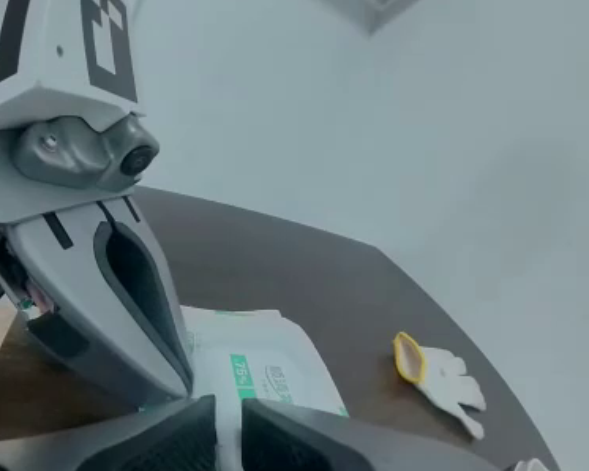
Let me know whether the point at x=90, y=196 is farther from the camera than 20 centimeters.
no
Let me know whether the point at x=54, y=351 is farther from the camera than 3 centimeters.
yes
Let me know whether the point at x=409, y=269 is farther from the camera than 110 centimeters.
no
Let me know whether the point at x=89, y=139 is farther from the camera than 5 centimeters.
yes
